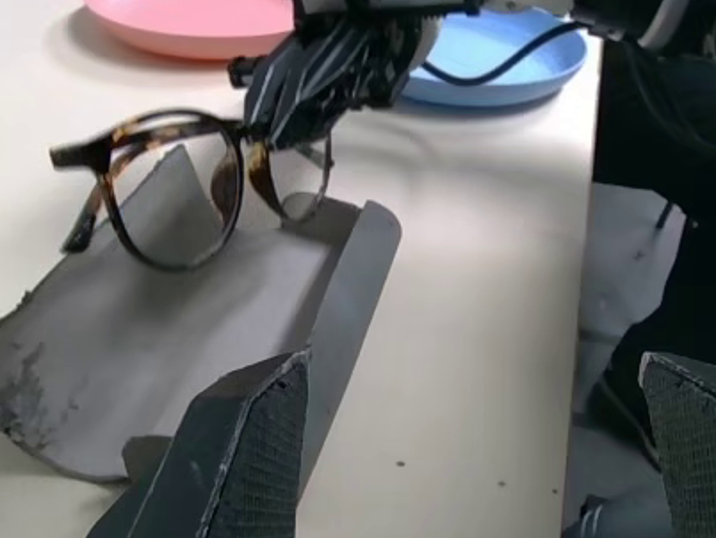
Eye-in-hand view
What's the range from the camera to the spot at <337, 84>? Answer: 0.281m
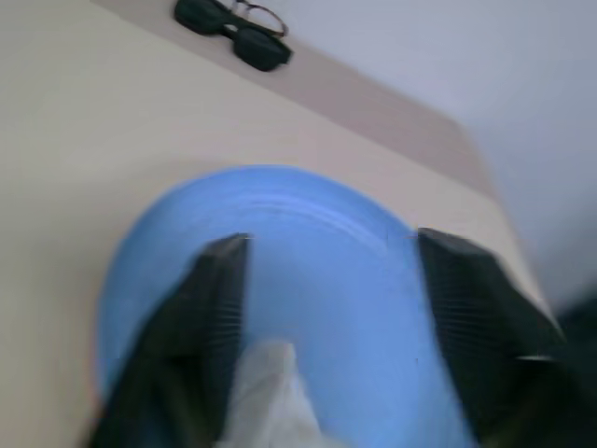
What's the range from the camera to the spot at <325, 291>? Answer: 0.227m
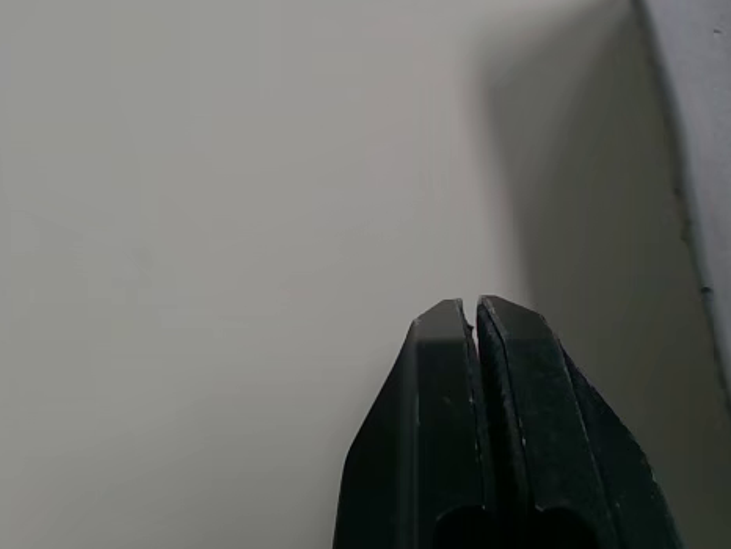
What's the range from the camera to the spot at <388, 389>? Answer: 0.074m
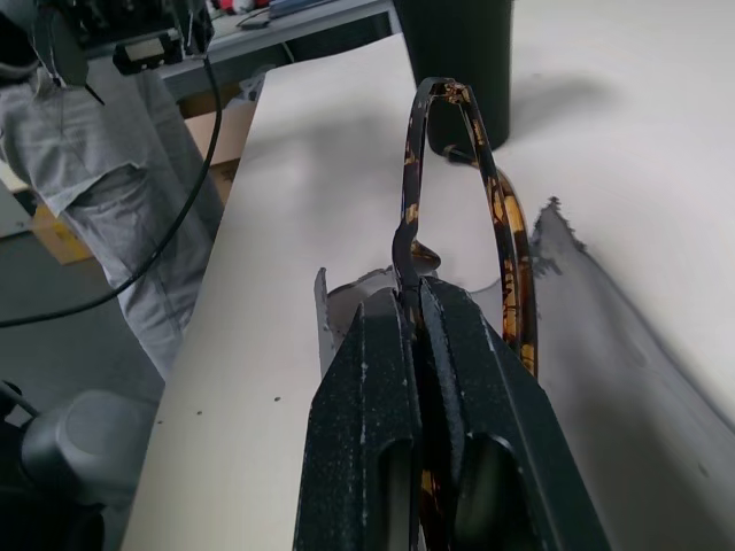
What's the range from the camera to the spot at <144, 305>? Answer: 0.899m
